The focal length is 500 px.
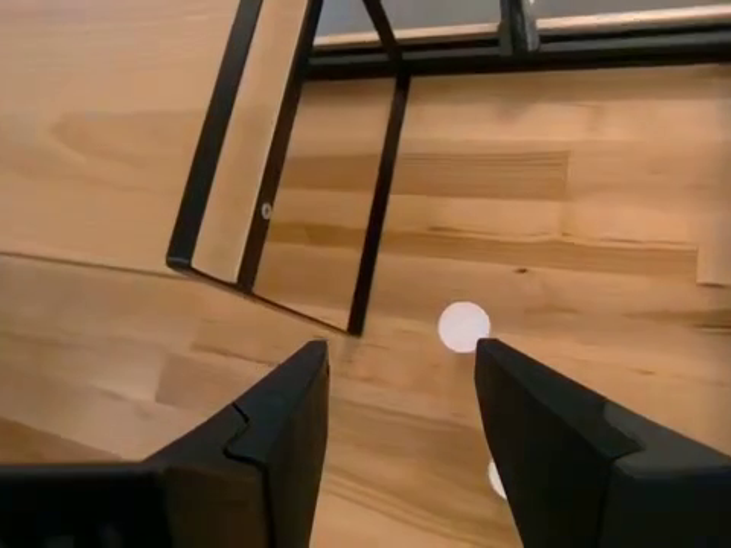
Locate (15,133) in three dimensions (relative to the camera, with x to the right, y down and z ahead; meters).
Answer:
(-0.199, -0.080, 0.278)

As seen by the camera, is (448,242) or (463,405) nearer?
(463,405)

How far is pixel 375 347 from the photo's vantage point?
0.338 m

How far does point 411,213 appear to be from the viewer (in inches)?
13.81

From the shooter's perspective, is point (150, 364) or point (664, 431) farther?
point (150, 364)

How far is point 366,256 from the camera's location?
1.156ft

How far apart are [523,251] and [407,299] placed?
0.081 metres

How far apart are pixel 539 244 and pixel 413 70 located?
0.165m

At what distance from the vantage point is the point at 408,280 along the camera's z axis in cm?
33.9

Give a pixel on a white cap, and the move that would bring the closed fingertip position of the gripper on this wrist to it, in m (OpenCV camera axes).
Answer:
(465, 323), offset (0.041, 0.007, 0.146)

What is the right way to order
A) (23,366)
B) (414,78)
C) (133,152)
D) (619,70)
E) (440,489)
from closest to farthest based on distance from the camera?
(133,152)
(440,489)
(619,70)
(414,78)
(23,366)

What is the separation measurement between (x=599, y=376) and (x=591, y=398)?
235mm

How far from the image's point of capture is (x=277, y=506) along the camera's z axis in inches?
2.51

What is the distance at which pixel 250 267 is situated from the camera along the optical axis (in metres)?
0.210

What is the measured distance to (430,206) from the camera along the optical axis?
348 millimetres

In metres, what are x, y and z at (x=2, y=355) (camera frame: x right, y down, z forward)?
(-0.329, 0.074, 0.441)

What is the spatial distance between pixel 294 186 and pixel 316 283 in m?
0.083

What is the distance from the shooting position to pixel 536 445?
7.7cm
